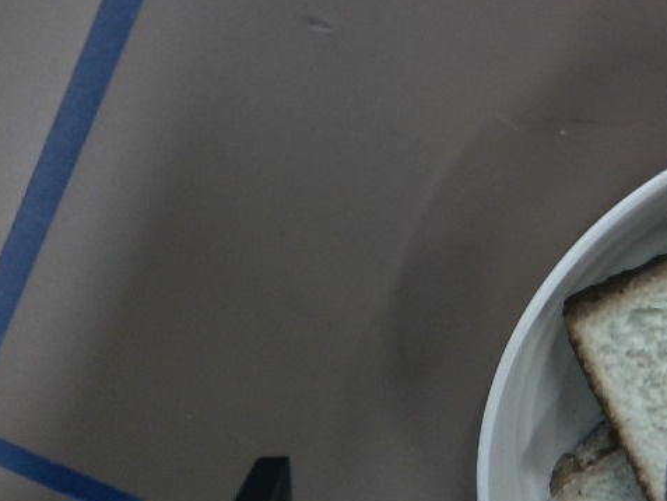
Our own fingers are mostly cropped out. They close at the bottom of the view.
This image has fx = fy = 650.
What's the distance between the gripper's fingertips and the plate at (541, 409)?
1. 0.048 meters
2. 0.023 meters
1. 0.048 meters
